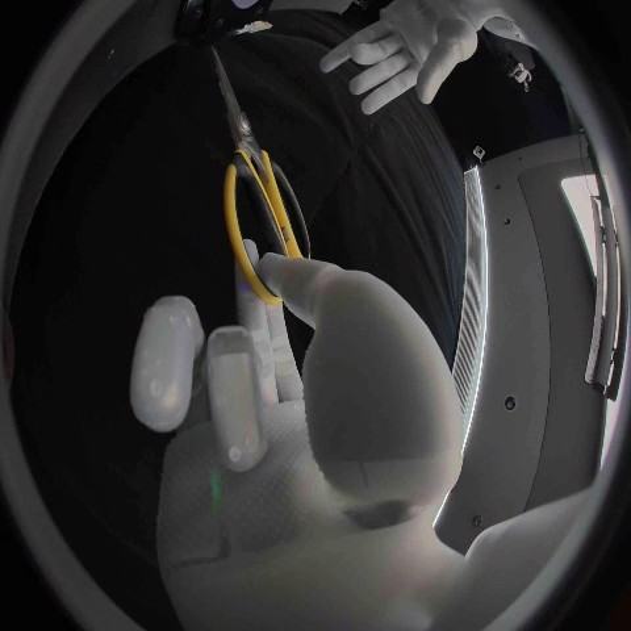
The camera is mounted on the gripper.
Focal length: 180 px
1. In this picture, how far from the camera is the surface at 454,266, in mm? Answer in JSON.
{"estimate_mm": 1116}
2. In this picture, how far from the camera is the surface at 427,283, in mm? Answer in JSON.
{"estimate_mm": 877}
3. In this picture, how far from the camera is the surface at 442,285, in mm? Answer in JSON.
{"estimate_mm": 987}
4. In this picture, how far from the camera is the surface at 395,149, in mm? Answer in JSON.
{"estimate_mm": 736}
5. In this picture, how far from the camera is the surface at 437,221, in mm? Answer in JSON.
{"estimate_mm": 960}
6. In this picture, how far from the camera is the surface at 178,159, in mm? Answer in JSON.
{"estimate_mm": 305}
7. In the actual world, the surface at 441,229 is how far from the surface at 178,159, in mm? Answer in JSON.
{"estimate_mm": 1431}
